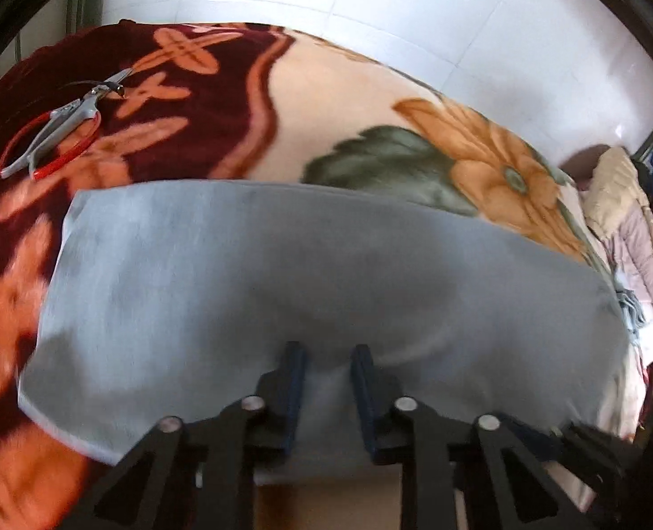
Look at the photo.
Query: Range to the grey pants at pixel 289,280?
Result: 5.0 in.
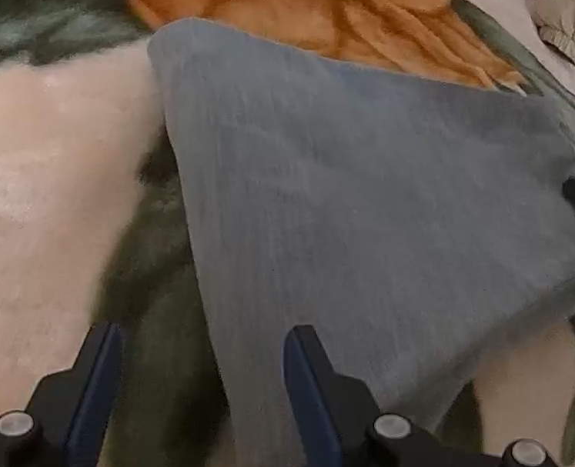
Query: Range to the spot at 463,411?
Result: 7.9 in.
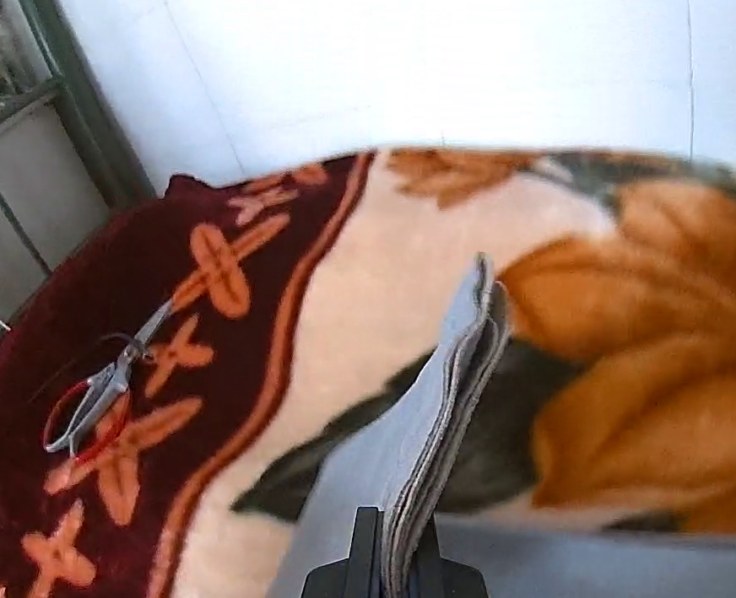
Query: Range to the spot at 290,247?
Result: 21.9 in.
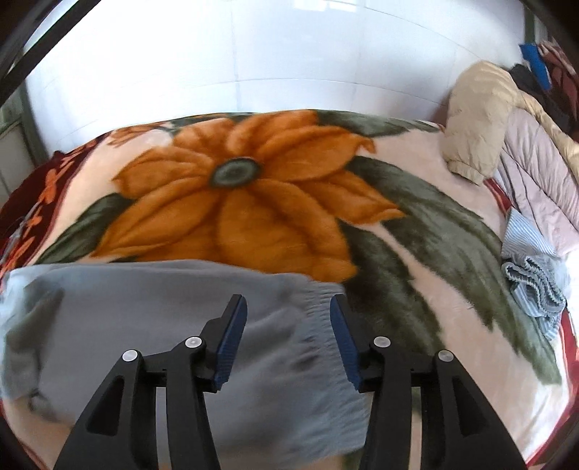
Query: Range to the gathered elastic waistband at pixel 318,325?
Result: 5.4 in.
